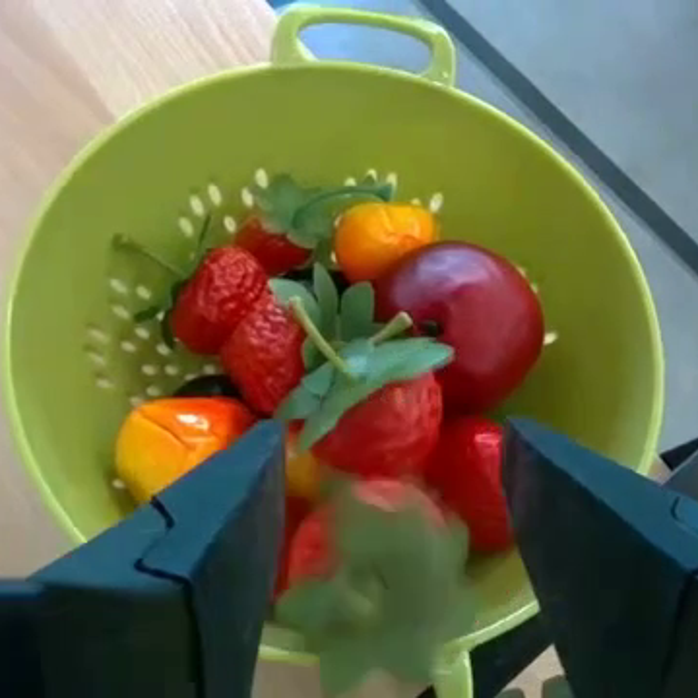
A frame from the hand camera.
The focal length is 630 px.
jaw tip to the strawberry at column 464, row 462 distance: 3.7cm
claw tip to the lime-green colander basket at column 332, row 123 distance: 11.5cm
fingertip plane to the red berry at column 220, row 293: 6.8cm
TCP lateral offset to the red berry at column 220, row 293: left 4.4cm
